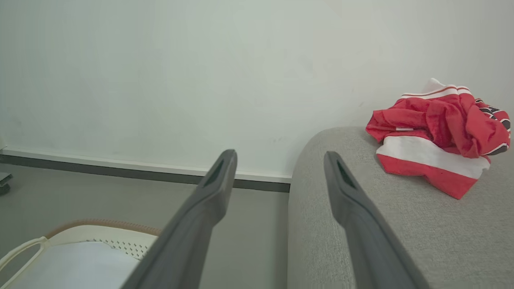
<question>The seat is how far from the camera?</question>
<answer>I'd say 235 mm.</answer>
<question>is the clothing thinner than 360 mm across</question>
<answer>yes</answer>
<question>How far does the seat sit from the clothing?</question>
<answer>Close to 128 mm.</answer>
